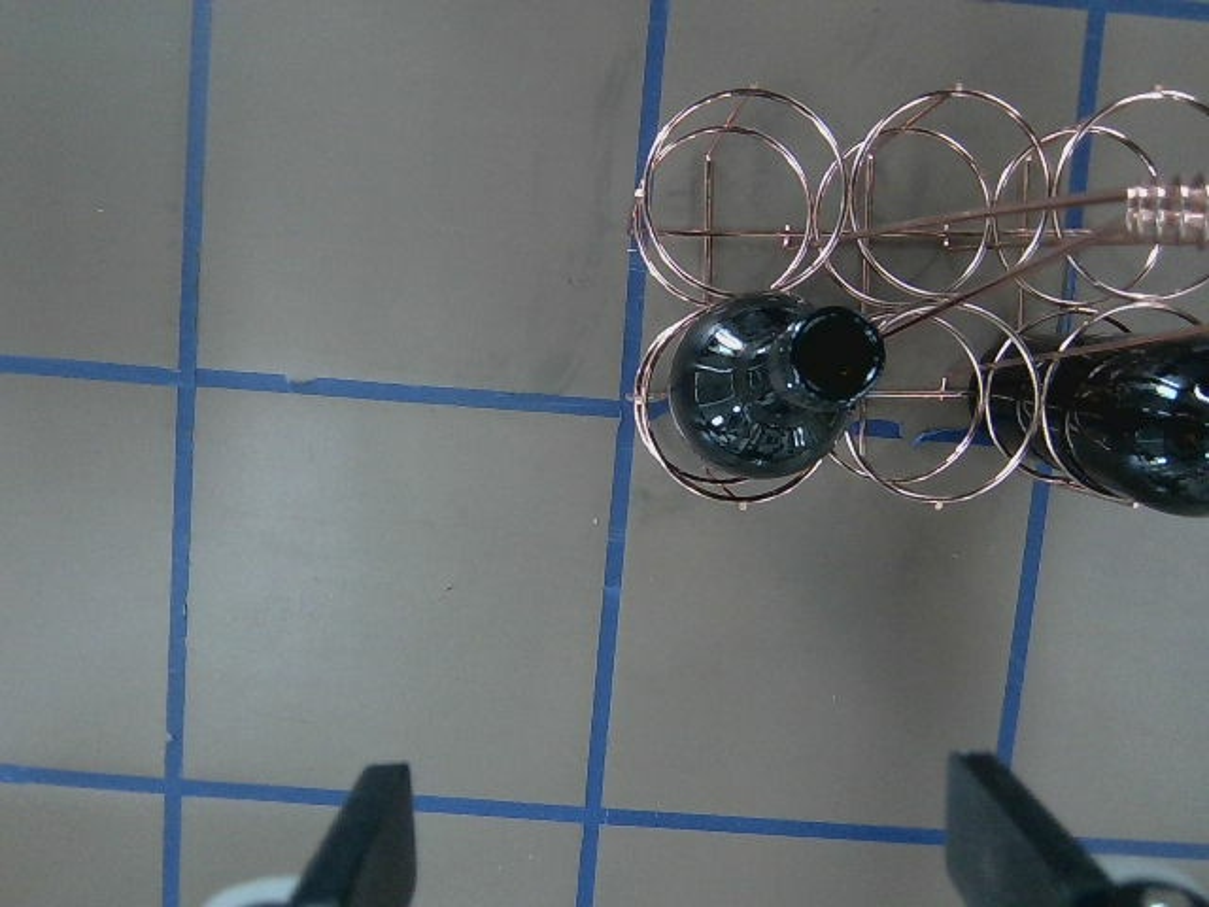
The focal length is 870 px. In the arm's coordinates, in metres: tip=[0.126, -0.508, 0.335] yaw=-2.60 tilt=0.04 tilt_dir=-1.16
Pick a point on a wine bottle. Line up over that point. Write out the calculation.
Wine bottle: pixel (775, 369)
Where the gripper would land: (629, 526)
Error right in the picture ≈ 0.037 m
Error up in the picture ≈ 0.077 m
Picture right, in the arm's axes = (cos(yaw), sin(yaw)) = (cos(-2.60), sin(-2.60)) = (-0.857, -0.516)
Picture up, in the arm's axes = (-sin(yaw), cos(yaw)) = (0.516, -0.857)
Move = error right × picture right + error up × picture up = 0.037 × (-0.857, -0.516) + 0.077 × (0.516, -0.857) = (0.008, -0.085) m
Goal = tip + move = (0.126, -0.508) + (0.008, -0.085) = (0.134, -0.593) m
Length of the move = √(0.008² + (-0.085)²) = 0.085 m
Lined up before the move (within 0.02 m)? 0.085 ≥ 0.02, so no
